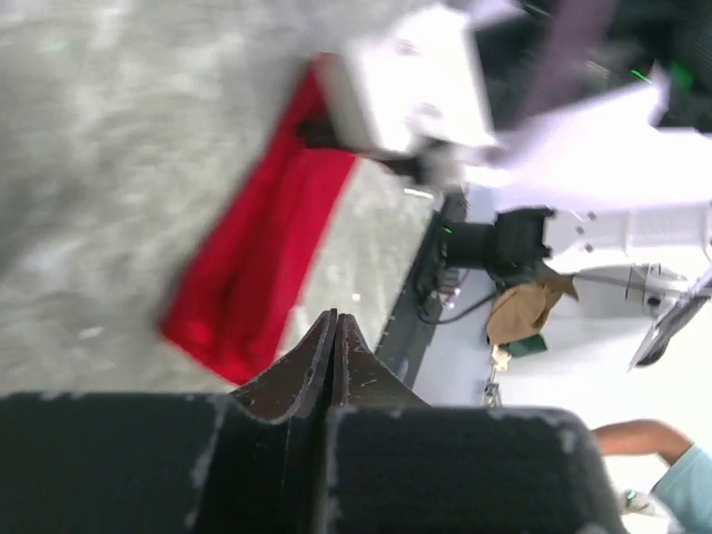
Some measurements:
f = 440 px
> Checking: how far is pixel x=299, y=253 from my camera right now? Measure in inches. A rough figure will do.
Approximately 12 inches.
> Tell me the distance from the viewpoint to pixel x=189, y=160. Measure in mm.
Estimated at 241 millimetres.
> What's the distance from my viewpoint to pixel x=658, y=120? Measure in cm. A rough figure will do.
21 centimetres from the camera.
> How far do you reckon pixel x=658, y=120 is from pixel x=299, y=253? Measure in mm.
Around 219 millimetres, point to point.
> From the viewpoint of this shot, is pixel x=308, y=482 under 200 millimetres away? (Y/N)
Y
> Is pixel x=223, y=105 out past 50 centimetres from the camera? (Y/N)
N
